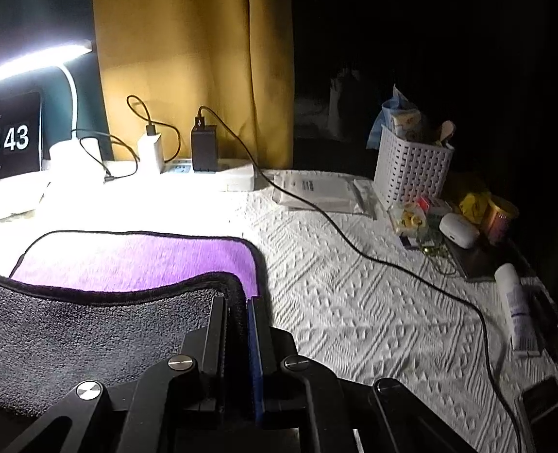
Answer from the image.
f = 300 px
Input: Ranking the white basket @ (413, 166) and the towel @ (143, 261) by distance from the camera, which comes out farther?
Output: the white basket
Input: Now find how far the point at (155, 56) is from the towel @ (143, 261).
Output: 0.318 m
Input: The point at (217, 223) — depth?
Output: 0.385 m
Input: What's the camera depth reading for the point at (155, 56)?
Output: 0.381 m
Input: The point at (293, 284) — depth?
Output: 0.309 m
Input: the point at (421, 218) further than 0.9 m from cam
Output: no
